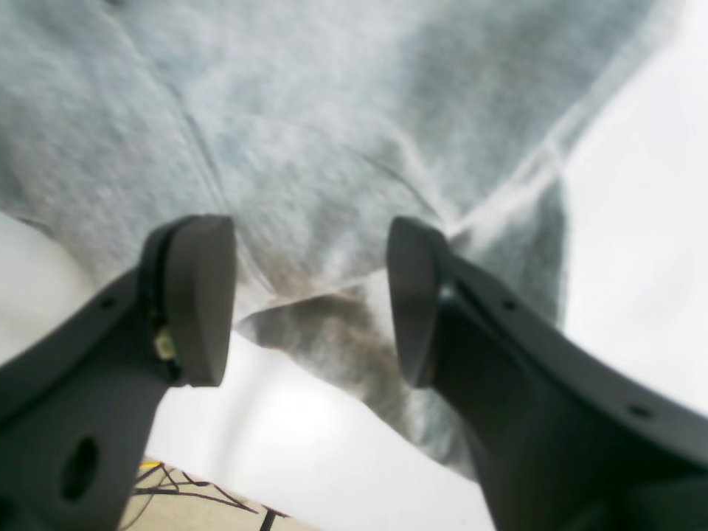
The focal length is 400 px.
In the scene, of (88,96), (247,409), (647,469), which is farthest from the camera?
(247,409)

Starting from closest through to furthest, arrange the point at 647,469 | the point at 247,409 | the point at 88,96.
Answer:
the point at 647,469, the point at 88,96, the point at 247,409

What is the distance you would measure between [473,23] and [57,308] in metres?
0.211

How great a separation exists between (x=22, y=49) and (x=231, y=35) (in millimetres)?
70

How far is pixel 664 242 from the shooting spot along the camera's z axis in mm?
164

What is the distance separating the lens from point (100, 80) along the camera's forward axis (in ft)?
0.404

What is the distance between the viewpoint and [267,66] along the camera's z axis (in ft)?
0.452

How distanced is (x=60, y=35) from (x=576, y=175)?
19.1 centimetres

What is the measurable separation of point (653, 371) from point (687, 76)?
0.361 feet

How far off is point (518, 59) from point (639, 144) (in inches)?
2.45

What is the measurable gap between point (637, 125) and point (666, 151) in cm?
1.4

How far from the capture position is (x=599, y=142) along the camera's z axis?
0.163m

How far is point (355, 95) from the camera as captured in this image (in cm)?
13.9

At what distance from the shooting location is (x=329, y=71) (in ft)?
0.459

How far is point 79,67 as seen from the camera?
0.124m

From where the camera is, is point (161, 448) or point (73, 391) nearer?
point (73, 391)

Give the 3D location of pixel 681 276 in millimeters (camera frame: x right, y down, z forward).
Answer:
(122, 4, 165)

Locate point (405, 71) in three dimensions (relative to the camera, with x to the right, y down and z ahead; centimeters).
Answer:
(1.7, -6.6, 14.0)

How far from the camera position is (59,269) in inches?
6.97

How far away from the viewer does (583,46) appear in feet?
0.444

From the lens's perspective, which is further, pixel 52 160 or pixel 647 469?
pixel 52 160

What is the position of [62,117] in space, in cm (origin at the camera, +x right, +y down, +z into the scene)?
(-9.7, -4.9, 12.4)

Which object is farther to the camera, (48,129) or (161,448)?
(161,448)
